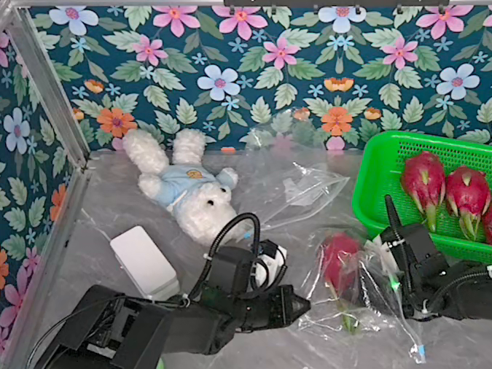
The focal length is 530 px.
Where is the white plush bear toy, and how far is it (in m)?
(180, 179), 1.054 m
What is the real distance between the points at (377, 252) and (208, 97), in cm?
51.4
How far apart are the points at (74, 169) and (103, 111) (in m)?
0.184
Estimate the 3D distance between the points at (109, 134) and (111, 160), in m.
0.060
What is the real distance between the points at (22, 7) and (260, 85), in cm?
45.5
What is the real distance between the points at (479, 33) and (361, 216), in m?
0.423
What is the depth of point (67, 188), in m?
1.222
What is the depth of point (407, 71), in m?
1.096
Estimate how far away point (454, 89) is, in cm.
113.2
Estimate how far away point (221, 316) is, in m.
0.723
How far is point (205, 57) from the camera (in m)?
1.069
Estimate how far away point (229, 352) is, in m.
0.926
